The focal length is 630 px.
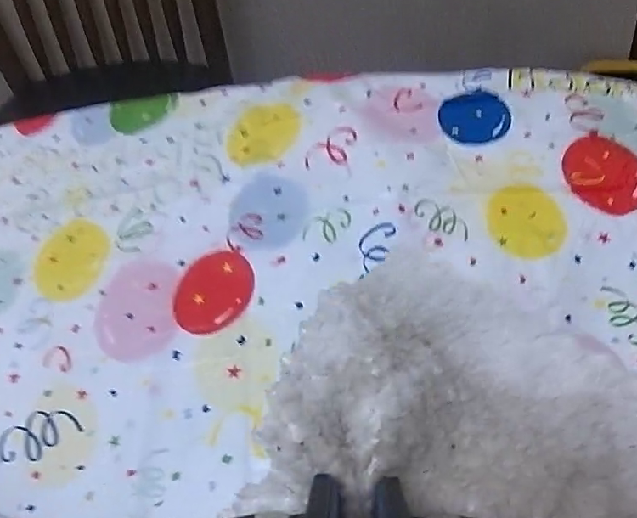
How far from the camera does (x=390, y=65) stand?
3.589 feet

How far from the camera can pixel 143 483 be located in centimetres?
22.0

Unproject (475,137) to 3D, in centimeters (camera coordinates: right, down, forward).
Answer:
(7.7, -6.2, 30.7)

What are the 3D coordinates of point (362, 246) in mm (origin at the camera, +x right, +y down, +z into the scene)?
(19, -5, 273)

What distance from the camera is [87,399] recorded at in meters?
0.25

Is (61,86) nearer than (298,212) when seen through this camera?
No

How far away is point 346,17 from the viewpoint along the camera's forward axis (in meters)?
1.01

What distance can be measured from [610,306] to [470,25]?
0.91 meters

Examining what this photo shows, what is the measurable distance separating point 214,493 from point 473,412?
10.7 centimetres

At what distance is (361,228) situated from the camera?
0.28m

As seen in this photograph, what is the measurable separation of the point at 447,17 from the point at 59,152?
837mm

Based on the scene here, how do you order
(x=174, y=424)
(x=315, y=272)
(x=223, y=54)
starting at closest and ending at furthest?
1. (x=174, y=424)
2. (x=315, y=272)
3. (x=223, y=54)

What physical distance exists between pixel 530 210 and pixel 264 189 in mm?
124

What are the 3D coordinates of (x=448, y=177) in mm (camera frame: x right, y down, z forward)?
(59, -39, 291)

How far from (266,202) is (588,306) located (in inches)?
5.95

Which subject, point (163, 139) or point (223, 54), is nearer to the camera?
point (163, 139)

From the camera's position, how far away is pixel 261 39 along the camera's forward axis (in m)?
1.04

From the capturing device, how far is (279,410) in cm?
15.6

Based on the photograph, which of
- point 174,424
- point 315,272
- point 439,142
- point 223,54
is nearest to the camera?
point 174,424

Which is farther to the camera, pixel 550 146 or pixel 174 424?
pixel 550 146

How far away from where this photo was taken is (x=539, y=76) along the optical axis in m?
0.33

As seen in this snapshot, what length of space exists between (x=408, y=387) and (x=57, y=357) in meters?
0.17

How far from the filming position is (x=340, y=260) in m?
0.27
